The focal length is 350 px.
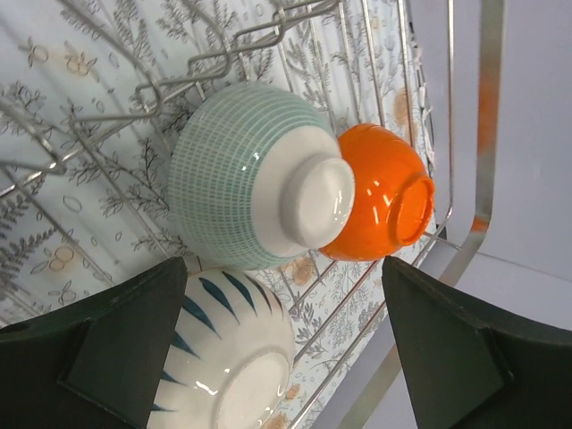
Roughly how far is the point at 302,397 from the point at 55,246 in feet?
1.025

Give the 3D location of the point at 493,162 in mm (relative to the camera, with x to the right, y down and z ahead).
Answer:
(154, -42, 258)

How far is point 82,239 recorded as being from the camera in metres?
0.183

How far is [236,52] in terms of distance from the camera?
0.215 metres

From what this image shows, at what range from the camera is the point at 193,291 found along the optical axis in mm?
190

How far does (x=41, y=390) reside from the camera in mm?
63

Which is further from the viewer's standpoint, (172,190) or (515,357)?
(172,190)

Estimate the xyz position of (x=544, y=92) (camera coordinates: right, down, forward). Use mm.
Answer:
(246, -120, 331)

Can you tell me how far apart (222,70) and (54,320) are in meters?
0.173

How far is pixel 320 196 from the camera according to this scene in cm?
17.3

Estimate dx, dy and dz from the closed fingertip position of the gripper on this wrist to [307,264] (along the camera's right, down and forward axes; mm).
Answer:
(20, 24, 176)

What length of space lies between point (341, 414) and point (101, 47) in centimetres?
46.2

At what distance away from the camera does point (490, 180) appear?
0.267m

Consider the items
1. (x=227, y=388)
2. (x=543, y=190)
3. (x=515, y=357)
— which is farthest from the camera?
(x=543, y=190)

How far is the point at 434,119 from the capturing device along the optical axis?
1.442 ft

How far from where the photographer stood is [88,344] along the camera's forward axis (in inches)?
3.03

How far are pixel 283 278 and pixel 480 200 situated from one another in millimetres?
174

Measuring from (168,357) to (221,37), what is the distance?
17.9 cm

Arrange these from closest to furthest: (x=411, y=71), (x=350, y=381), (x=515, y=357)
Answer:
(x=515, y=357)
(x=411, y=71)
(x=350, y=381)

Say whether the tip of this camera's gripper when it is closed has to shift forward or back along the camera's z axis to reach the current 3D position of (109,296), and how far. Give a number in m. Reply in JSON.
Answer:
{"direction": "back", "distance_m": 0.052}

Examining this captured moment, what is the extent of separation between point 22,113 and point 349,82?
23.4 centimetres

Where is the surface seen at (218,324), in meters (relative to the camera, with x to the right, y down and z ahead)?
(-0.036, 0.056, 0.184)

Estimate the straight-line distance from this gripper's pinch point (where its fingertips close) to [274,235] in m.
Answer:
0.017

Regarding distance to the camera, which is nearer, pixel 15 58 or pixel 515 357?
pixel 515 357

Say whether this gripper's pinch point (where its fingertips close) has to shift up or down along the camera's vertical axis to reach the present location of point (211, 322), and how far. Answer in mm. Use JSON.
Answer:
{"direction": "down", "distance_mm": 35}

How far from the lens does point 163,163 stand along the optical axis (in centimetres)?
20.2

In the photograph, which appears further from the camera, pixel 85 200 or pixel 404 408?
pixel 404 408
